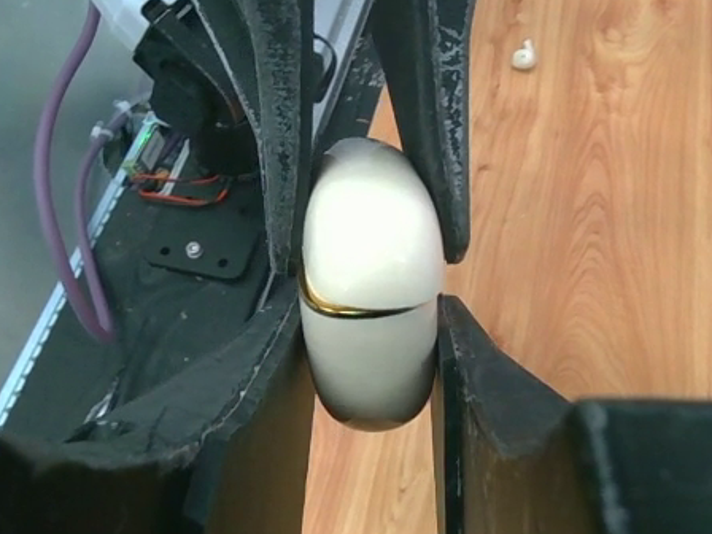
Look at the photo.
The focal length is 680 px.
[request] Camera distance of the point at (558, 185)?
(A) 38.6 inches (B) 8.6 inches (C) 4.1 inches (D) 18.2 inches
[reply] (D)
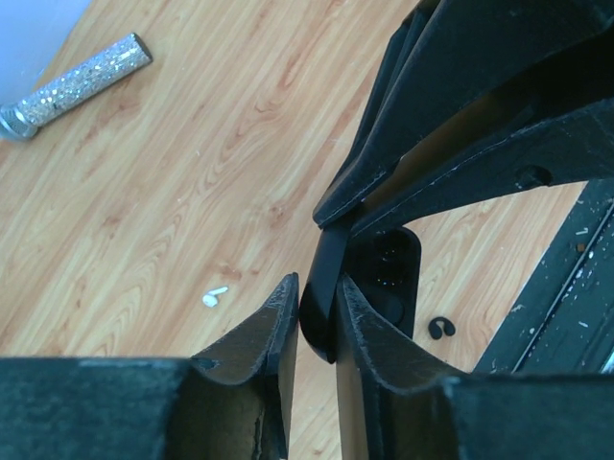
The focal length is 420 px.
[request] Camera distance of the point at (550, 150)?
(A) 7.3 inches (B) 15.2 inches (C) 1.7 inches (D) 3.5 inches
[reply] (D)
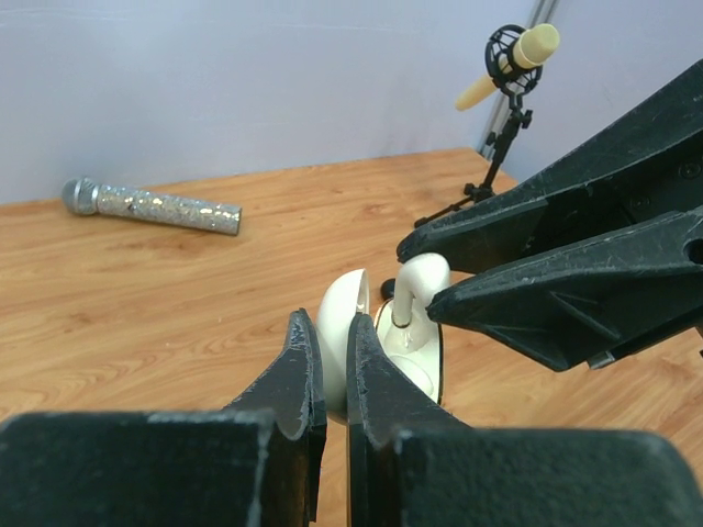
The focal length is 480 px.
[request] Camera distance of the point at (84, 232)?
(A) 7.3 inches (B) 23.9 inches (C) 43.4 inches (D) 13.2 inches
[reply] (B)
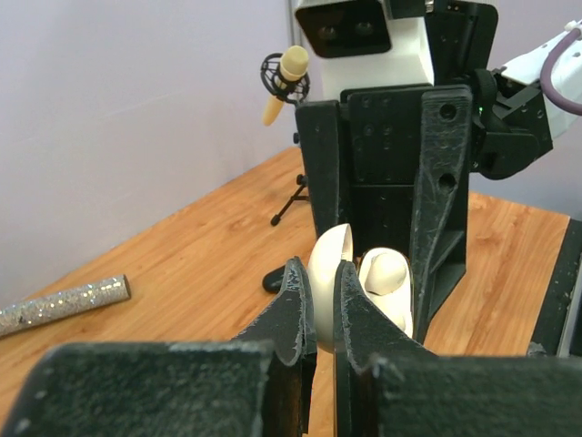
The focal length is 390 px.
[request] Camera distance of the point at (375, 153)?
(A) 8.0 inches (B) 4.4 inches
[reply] (A)
